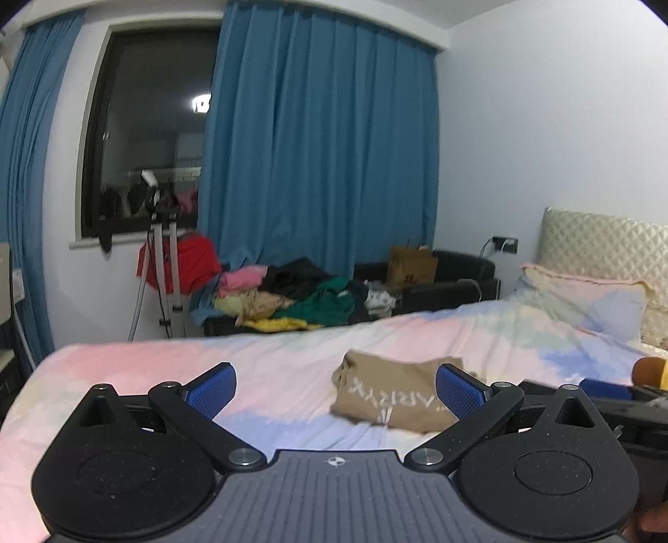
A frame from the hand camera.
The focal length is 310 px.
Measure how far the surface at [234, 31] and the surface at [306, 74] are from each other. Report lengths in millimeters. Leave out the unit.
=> 569
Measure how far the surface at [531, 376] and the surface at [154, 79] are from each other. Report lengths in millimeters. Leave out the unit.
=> 2359
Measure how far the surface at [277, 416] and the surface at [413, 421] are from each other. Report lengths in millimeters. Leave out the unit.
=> 229
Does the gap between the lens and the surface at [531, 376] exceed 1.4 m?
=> No.
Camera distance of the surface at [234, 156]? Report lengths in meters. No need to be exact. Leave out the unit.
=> 1.54
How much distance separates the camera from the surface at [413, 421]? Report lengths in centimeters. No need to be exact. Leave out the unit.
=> 47
